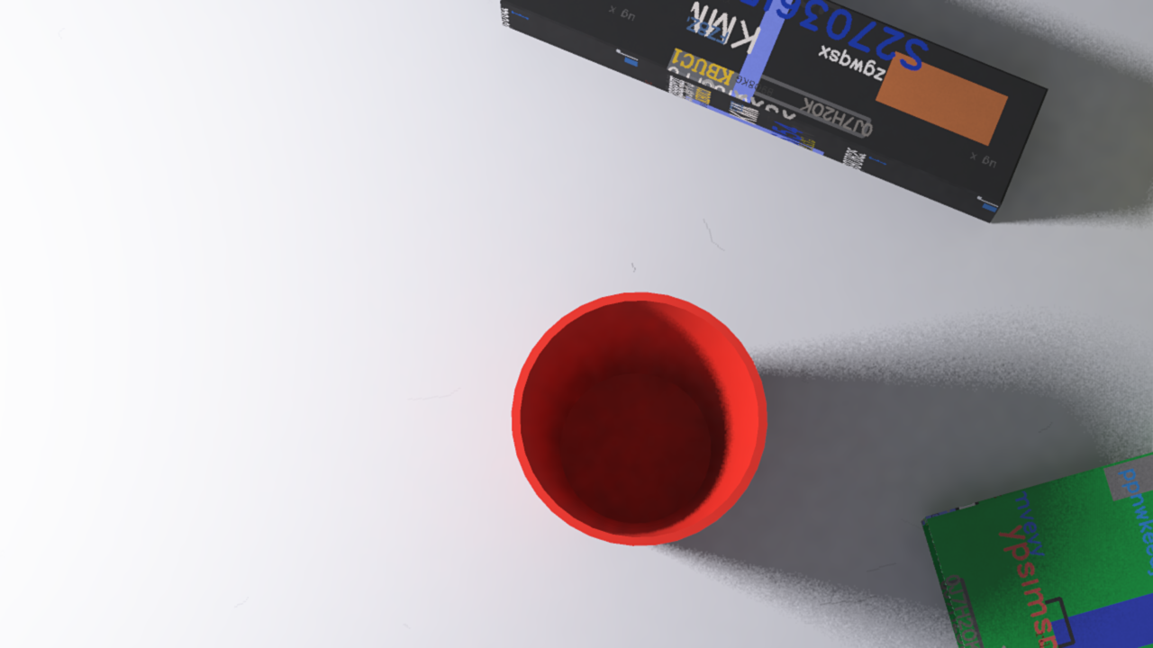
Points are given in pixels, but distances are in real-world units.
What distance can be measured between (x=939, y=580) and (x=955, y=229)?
0.130m

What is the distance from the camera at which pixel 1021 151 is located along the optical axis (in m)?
1.386

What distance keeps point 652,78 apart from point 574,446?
13.8 cm

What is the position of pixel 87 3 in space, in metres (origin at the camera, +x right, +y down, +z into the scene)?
(-0.182, -0.120, 1.436)

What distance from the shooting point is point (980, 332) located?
141.8cm

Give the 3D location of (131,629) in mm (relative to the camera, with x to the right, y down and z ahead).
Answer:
(-162, 111, 1403)

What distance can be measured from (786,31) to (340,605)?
0.264m

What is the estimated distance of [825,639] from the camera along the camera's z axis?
4.601ft

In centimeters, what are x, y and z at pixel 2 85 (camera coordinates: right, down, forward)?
(-21.3, -8.9, 143.2)

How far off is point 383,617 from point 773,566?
0.143 meters

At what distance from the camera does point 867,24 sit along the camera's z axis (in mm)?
1392

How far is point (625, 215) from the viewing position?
1424 millimetres

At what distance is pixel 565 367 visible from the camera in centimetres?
136.2

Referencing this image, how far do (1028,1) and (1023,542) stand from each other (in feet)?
0.672

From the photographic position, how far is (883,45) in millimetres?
1391

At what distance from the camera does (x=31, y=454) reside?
1.412 metres

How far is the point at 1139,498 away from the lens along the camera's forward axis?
1.388 meters
